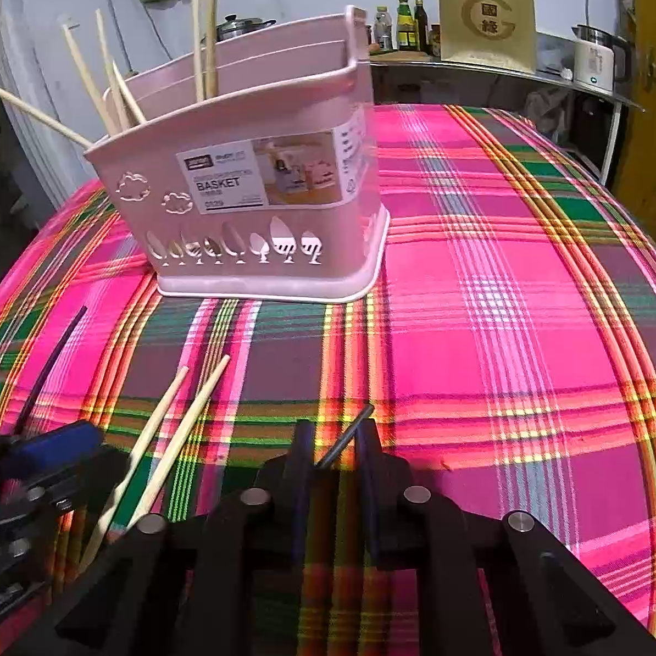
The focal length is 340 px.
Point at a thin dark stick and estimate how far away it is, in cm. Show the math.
Pixel: (342, 442)
Opposite edges: (319, 469), (373, 406)
Size in the image = √((373 − 319)² + (469 − 406)²) = 83 px
True size ≈ 3.3 cm
Depth = focal length × true size / size in the image = 340 × 3.3 / 83 = 13.5 cm
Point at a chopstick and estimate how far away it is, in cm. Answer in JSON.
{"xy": [184, 429], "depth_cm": 13.9}
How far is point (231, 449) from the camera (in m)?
0.13
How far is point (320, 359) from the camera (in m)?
0.15
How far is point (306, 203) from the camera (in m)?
0.13
